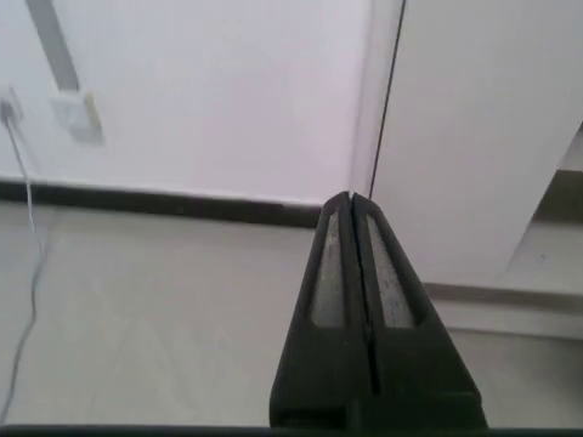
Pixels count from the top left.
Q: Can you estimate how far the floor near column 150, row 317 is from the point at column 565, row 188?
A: Approx. 99.1 cm
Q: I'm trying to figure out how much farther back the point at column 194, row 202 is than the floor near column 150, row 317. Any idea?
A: Approx. 16.0 cm
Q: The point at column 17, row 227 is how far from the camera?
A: Approx. 101.8 cm
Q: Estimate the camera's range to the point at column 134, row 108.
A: Approx. 88.2 cm
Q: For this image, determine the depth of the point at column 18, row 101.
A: Approx. 90.2 cm
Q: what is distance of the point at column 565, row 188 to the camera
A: Approx. 89.6 cm
